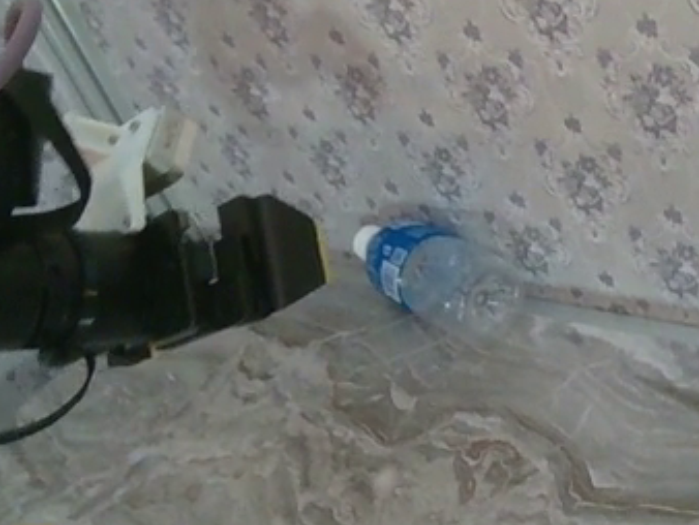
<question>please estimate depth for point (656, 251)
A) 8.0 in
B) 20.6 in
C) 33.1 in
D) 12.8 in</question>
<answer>B</answer>
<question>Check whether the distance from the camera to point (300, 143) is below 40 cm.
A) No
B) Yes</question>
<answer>A</answer>
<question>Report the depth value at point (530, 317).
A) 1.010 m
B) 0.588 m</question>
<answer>B</answer>
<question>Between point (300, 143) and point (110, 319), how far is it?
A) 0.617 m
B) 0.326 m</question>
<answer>B</answer>
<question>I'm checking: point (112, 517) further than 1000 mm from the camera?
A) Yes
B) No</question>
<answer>B</answer>
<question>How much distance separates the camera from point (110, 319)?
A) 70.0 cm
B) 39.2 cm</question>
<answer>B</answer>
